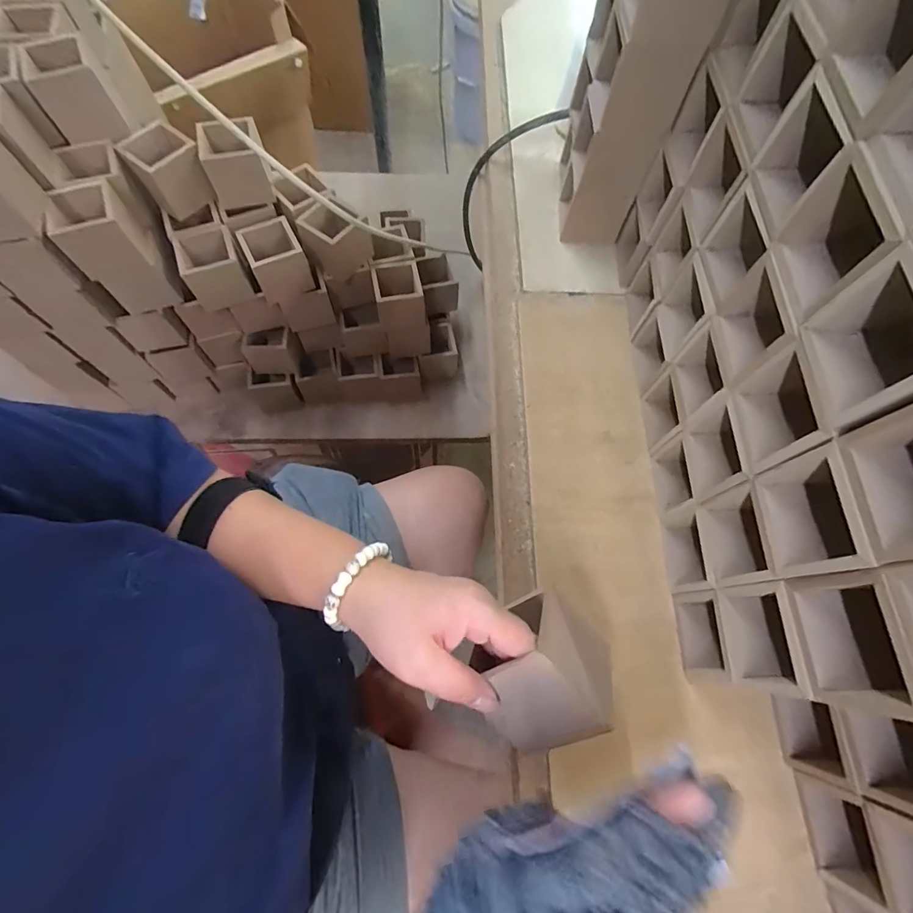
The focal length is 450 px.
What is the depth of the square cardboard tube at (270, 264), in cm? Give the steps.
Opposite edges: (259, 222), (294, 297)
True size ≈ 10.1 cm
Apparent size = √((294 - 259)² + (297 - 222)²) = 83 px
Depth = focal length · true size / apparent size = 450 · 10.1 / 83 = 54.8 cm
